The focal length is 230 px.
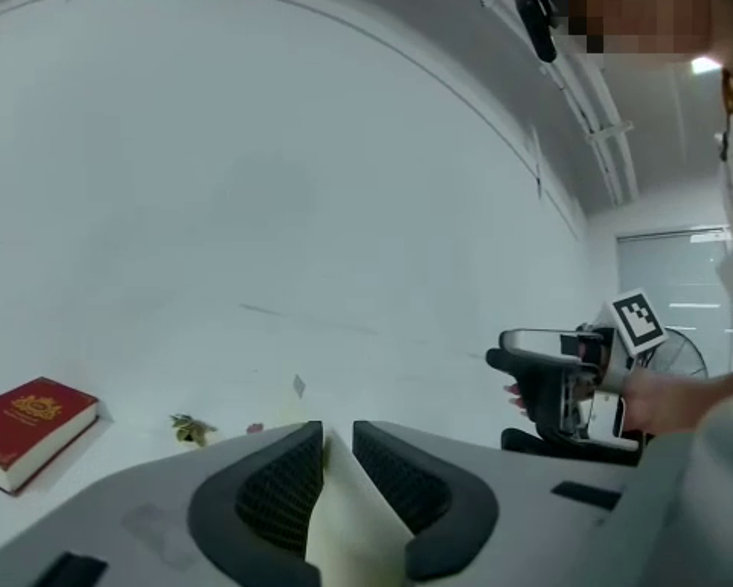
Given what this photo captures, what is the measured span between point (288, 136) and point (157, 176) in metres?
0.310

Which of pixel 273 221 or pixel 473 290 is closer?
pixel 273 221

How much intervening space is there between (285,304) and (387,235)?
32.0cm

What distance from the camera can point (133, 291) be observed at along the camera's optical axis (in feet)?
1.007

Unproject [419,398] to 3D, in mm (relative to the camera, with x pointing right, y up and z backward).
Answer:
(163, -308, -639)

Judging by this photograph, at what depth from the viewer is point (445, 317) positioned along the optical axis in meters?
0.701

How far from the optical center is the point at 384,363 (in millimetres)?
582

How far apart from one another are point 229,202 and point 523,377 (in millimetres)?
571

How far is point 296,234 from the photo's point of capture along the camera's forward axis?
1.583ft

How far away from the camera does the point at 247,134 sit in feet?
1.412

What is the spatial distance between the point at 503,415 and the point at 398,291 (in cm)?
81.0

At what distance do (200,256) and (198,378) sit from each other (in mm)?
245

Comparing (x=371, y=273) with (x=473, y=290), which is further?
(x=473, y=290)

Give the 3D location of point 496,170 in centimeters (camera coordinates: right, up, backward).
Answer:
(59.1, 55.5, -92.9)

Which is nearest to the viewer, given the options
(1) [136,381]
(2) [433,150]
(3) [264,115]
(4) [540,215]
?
(1) [136,381]

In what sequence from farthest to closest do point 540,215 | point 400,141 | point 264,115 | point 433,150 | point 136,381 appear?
1. point 540,215
2. point 433,150
3. point 400,141
4. point 264,115
5. point 136,381

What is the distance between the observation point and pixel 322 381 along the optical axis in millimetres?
495

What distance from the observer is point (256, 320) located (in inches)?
16.94

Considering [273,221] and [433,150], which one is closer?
[273,221]

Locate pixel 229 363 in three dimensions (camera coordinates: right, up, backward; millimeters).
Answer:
(-273, -140, -396)

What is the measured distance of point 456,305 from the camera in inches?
28.67

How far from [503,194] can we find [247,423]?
49.17 inches

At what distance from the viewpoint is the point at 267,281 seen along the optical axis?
44.6cm
